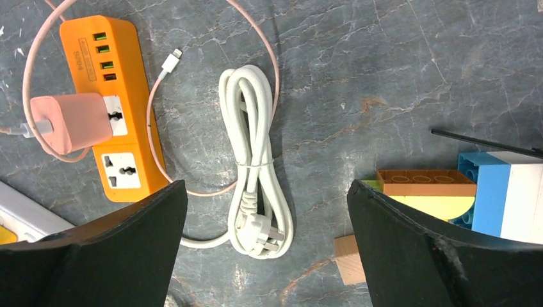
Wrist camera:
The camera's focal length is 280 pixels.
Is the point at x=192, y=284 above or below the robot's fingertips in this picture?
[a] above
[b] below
b
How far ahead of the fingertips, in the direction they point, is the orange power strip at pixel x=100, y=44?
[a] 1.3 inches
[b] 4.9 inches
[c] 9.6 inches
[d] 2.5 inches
b
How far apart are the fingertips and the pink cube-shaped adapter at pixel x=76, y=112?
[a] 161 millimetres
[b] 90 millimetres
a
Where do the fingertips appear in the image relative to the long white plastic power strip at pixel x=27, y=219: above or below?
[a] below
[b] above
b
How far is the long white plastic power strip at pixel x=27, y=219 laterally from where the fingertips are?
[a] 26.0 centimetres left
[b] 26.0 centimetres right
a
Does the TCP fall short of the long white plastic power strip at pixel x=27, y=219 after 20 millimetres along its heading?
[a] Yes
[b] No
a
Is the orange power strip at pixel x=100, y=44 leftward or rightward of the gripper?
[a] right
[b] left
b
